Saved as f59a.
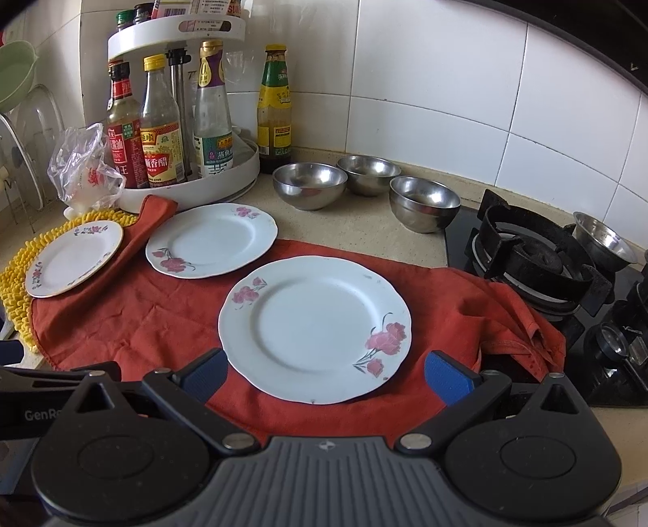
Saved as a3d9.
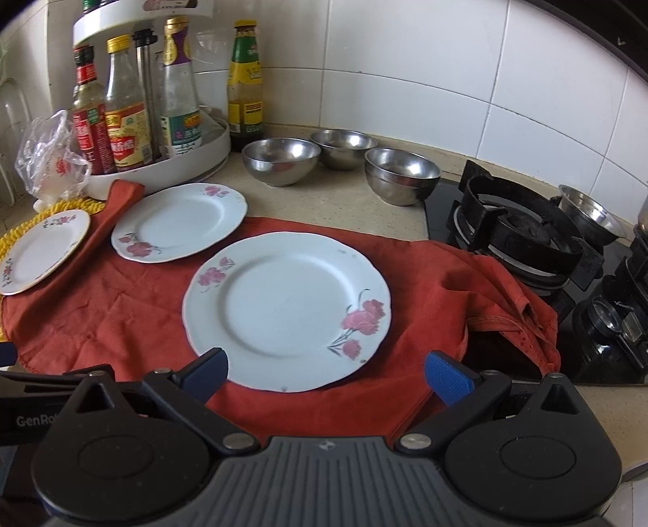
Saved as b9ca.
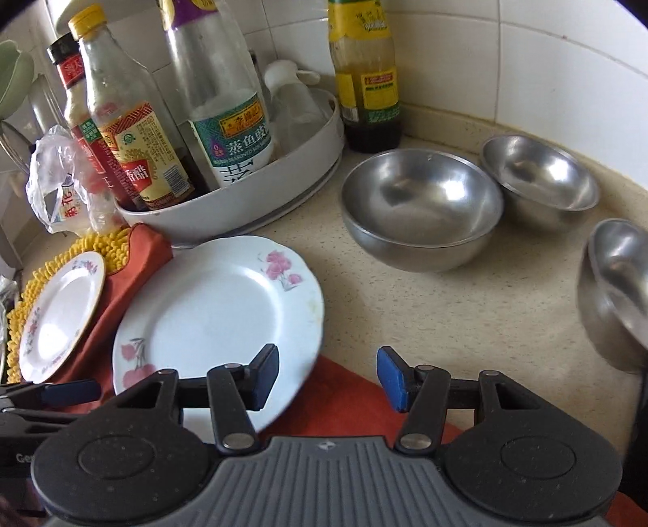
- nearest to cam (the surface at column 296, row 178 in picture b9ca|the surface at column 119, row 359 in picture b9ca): the surface at column 119, row 359 in picture b9ca
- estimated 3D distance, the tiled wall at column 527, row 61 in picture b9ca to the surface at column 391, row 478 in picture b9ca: 0.356 metres
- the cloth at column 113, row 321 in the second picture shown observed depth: 0.230 metres
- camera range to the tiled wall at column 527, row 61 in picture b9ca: 0.192 metres
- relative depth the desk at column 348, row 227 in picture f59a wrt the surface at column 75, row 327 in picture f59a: 0.192 metres
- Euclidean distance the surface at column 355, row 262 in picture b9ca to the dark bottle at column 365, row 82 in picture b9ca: 0.192 metres
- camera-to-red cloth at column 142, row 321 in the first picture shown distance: 0.270 metres
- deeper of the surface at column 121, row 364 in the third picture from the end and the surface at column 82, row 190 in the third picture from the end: the surface at column 82, row 190 in the third picture from the end
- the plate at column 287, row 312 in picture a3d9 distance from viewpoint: 0.254 metres
